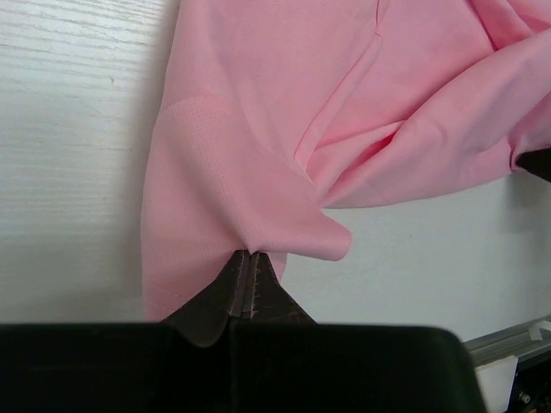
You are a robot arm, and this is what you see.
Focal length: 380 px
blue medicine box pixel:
Can't see any blue medicine box
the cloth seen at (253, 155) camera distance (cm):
20.2
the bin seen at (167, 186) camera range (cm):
Bin not visible
